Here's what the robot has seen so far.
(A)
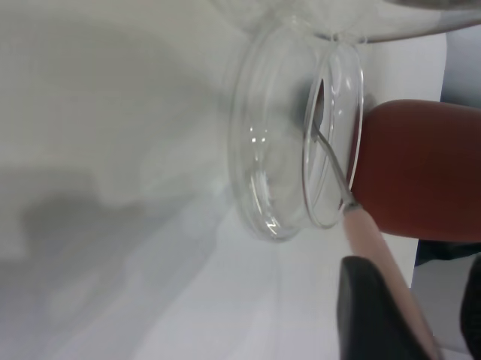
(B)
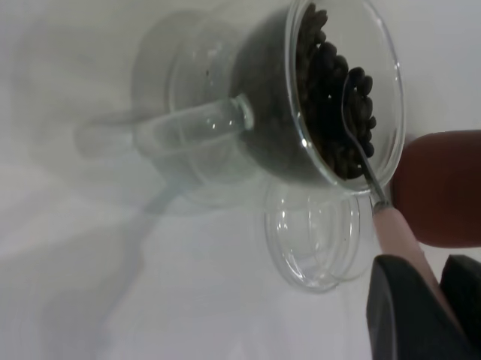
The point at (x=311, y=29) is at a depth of 179 millimetres.
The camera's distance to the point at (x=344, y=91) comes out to 193 millimetres.
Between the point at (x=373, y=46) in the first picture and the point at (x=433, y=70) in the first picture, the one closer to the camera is the point at (x=373, y=46) in the first picture.
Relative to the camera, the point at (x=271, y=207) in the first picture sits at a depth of 212 millimetres.
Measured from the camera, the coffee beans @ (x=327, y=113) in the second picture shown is 188 millimetres away.
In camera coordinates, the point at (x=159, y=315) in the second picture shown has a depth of 213 millimetres.
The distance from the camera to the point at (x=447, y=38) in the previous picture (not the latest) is 835 millimetres.
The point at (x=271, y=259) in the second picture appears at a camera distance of 269 millimetres.
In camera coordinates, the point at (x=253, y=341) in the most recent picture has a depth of 256 millimetres.
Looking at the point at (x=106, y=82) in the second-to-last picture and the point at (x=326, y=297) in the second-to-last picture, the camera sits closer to the point at (x=106, y=82) in the second-to-last picture.
